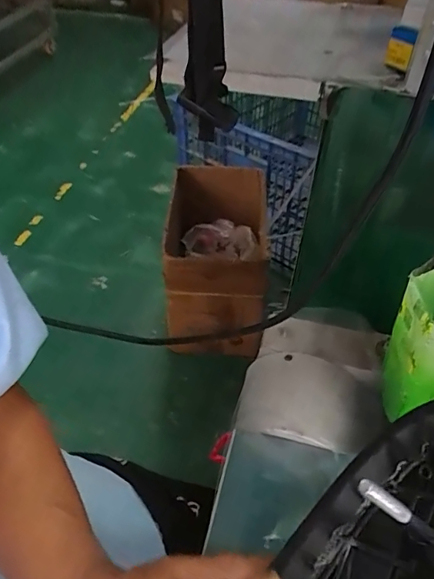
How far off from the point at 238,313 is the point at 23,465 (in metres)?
0.862

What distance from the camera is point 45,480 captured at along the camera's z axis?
270 mm

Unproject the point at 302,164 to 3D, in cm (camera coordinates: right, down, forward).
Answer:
(26.0, -37.9, 133.2)

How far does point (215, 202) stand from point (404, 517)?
1249 millimetres

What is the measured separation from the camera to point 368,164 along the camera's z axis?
0.936 metres

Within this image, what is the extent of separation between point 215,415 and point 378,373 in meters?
0.874

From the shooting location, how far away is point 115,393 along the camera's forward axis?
4.065 feet

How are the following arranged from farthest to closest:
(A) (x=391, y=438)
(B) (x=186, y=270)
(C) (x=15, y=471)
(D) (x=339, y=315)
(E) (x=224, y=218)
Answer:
(E) (x=224, y=218) → (B) (x=186, y=270) → (D) (x=339, y=315) → (C) (x=15, y=471) → (A) (x=391, y=438)

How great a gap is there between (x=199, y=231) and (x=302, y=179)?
40.2 centimetres

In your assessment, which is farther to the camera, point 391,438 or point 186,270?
point 186,270

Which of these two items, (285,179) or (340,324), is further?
(285,179)

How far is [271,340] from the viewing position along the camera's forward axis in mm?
361

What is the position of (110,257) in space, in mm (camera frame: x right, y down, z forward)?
(-425, -127, 1753)

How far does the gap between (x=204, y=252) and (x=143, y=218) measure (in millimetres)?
644

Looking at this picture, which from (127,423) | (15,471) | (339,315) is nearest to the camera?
(15,471)

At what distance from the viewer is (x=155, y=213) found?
5.992 feet

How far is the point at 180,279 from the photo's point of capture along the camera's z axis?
107.4 centimetres

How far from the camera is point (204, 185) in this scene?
4.445 feet

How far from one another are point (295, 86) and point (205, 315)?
602mm

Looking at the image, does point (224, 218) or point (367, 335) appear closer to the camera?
point (367, 335)

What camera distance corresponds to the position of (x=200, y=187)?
1.357m

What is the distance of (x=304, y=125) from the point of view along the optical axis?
7.409 feet

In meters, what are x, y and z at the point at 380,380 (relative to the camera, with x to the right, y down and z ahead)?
(0.131, 0.073, 0.352)
